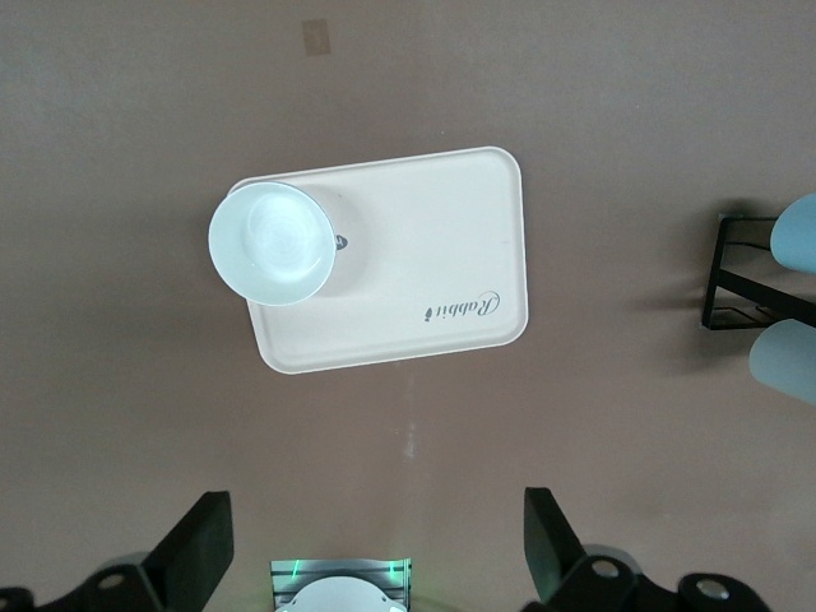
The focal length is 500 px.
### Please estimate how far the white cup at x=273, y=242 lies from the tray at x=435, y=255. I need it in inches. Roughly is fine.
About 7 in

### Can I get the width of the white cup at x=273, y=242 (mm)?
About 120 mm

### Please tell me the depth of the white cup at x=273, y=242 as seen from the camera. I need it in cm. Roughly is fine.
About 51 cm

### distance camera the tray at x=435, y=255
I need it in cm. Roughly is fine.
About 54 cm

